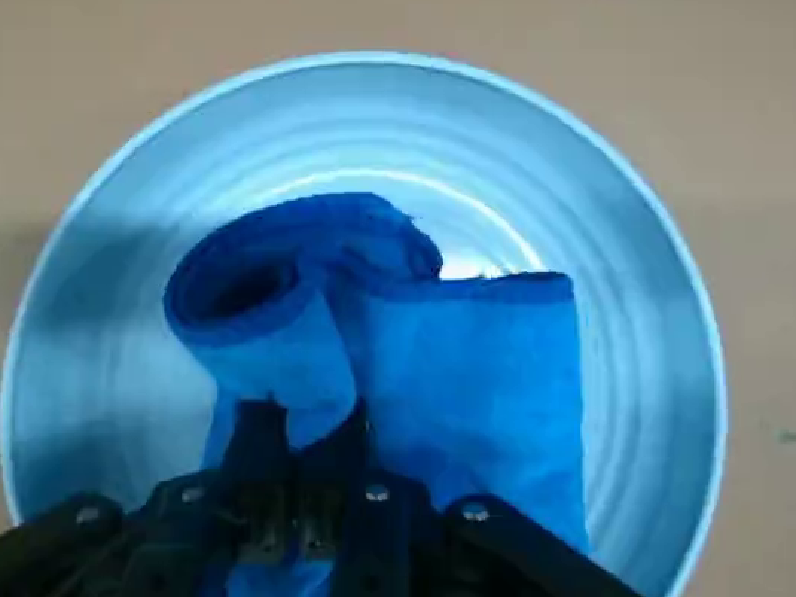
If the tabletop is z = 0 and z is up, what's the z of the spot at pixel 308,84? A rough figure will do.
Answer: 0.02 m
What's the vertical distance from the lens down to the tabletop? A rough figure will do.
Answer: 0.18 m
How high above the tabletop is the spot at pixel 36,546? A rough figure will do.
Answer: 0.10 m
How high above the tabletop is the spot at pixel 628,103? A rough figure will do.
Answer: 0.00 m
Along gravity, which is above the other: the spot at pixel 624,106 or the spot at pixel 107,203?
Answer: the spot at pixel 107,203
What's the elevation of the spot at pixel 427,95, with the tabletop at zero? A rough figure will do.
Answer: 0.02 m
